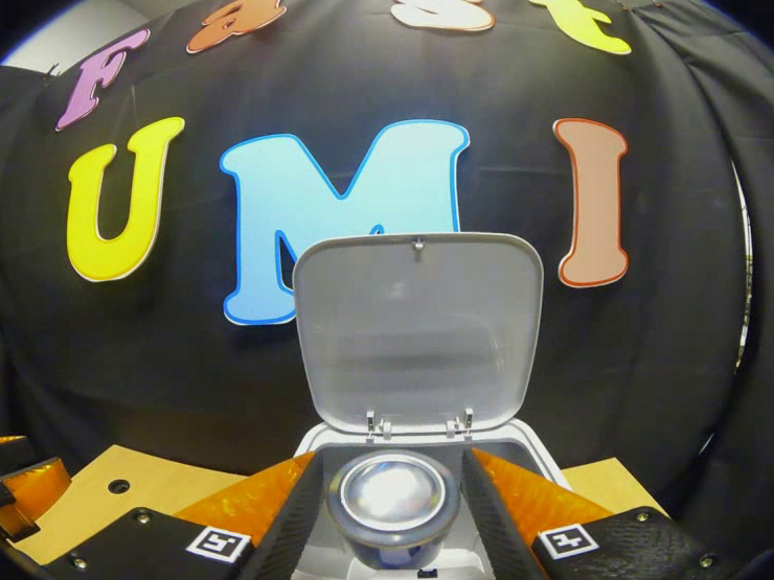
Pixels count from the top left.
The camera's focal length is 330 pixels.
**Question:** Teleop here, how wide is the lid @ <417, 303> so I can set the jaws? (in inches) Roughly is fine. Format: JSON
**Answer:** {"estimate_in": 7}

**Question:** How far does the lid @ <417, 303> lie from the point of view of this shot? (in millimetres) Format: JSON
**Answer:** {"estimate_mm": 244}

